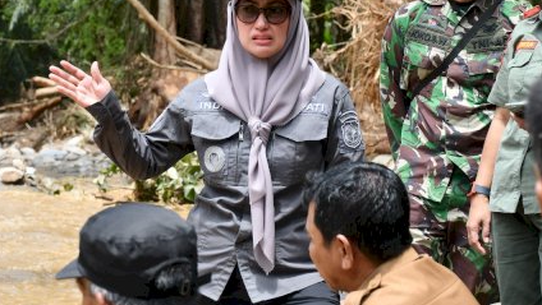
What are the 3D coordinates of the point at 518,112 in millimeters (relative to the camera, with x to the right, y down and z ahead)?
(795, -127, 3822)

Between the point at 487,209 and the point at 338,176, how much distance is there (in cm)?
95

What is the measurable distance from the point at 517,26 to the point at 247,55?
36.6 inches

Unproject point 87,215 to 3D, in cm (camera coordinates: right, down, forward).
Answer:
(-175, 60, 1141)

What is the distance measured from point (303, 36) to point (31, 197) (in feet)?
29.1

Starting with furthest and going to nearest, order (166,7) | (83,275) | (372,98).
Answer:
1. (166,7)
2. (372,98)
3. (83,275)

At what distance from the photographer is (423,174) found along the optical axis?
454cm

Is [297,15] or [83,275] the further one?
[297,15]

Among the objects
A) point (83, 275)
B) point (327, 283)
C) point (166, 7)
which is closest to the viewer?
point (83, 275)

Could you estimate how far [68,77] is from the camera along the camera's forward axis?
381 cm

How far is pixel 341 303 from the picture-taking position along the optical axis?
366cm

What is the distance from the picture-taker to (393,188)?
342 cm

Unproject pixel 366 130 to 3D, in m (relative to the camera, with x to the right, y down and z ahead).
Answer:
(0.84, -0.19, 10.48)

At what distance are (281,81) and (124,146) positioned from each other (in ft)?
1.83

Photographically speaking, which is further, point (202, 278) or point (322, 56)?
point (322, 56)

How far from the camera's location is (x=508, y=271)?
3.92 m

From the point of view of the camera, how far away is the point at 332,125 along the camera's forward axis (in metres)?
3.96

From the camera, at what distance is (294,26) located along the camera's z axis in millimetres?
3990

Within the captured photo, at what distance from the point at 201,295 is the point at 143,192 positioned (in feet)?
25.2

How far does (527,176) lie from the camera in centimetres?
380

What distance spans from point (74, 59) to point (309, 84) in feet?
60.1

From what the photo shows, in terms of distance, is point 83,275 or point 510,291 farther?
point 510,291

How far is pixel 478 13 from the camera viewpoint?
4636mm
